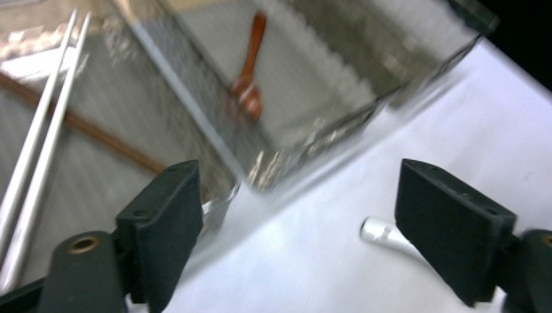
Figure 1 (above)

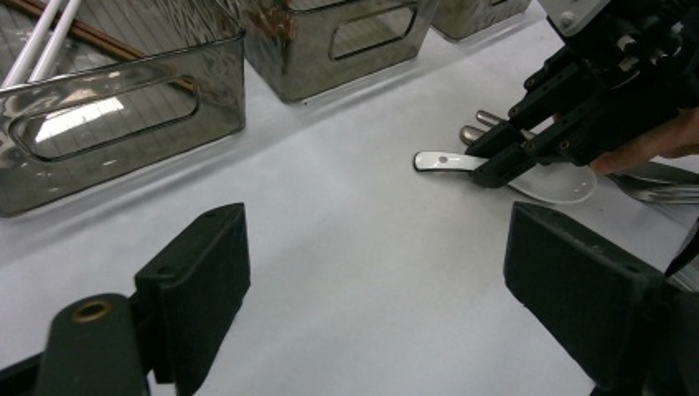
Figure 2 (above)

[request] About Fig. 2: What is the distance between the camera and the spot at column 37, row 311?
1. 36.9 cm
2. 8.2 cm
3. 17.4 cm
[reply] 3
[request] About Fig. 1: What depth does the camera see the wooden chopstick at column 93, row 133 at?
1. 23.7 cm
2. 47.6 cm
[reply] 1
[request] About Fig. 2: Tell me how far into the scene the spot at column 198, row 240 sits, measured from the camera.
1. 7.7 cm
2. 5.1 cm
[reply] 1
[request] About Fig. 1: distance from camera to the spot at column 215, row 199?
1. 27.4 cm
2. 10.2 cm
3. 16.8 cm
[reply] 3
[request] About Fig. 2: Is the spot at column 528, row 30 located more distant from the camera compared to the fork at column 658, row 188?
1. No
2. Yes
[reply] 2
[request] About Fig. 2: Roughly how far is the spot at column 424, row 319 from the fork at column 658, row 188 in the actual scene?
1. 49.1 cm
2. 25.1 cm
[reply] 2
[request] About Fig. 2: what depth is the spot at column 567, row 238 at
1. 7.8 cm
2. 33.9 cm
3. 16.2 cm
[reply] 1
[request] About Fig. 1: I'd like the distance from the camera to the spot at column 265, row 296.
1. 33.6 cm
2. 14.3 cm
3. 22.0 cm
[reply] 3
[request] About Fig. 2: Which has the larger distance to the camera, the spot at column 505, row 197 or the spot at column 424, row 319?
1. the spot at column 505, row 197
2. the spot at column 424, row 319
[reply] 1
